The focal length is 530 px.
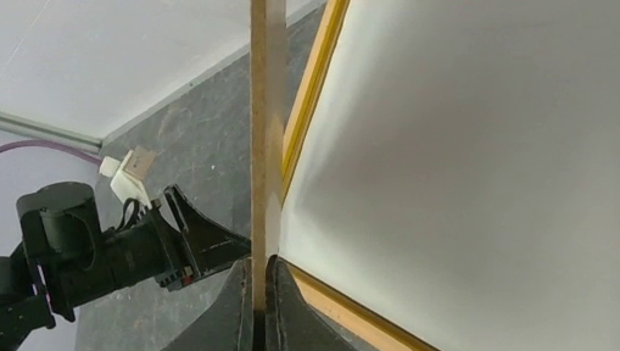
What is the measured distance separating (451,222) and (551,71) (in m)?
0.13

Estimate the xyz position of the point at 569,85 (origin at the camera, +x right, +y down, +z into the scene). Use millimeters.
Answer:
(181, -62, 389)

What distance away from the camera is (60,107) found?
1.00 m

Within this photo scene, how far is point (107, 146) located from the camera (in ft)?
3.55

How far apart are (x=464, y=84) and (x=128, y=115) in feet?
2.44

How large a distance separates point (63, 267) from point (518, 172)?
15.71 inches

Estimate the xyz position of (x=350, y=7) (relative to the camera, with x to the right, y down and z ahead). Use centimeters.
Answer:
(4.2, -18.0, 58.8)

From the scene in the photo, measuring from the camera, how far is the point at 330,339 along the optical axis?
0.09 meters

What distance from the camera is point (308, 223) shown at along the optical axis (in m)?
0.56

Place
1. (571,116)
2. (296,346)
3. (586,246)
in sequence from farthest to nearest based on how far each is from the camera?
1. (571,116)
2. (586,246)
3. (296,346)

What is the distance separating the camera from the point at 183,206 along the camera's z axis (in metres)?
0.54

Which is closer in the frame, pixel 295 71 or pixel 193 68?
pixel 295 71

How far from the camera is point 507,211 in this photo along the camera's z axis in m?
0.40

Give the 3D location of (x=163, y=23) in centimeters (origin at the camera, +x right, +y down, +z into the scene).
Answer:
(-20.3, -20.9, 72.8)

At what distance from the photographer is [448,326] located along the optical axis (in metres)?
0.41

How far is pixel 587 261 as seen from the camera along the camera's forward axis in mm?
351

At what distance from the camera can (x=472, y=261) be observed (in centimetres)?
41.0

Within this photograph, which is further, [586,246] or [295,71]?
[295,71]

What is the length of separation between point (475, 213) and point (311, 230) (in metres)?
0.19

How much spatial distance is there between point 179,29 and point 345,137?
1.101 ft

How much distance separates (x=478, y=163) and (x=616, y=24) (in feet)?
0.42

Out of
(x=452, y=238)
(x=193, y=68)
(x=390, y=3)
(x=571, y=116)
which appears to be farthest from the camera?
(x=193, y=68)

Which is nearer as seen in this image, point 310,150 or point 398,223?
point 398,223
